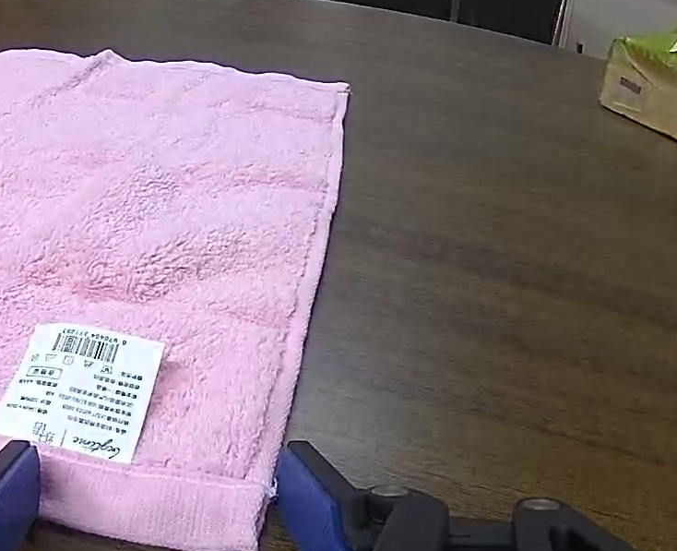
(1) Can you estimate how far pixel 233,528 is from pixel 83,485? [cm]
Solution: 3.9 centimetres
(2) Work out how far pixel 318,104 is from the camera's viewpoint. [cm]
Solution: 39.7 centimetres
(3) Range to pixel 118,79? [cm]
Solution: 39.4 centimetres
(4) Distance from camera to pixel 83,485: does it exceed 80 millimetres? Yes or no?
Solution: yes
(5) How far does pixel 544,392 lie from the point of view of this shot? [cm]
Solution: 22.1 centimetres
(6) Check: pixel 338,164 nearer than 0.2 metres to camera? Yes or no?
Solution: no
